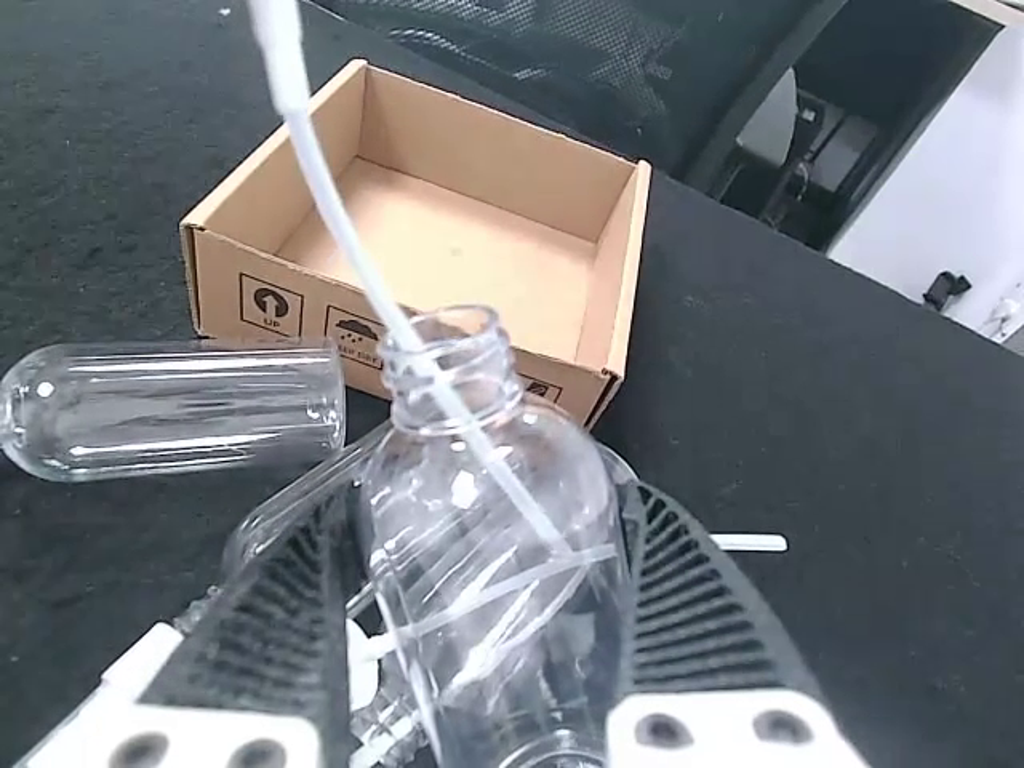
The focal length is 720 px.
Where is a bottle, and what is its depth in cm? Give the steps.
Location: (503, 623)
Endpoints: (362, 537), (620, 537)
Apparent size = 620 − 362 = 258 px
Physical size ≈ 4.2 cm
Distance = focal length × physical size ÷ apparent size = 720 × 4.2 ÷ 258 = 11.7 cm
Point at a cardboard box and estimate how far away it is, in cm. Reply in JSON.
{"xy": [477, 207], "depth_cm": 38.2}
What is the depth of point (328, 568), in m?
0.109
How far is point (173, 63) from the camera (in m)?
0.406
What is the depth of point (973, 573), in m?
0.287
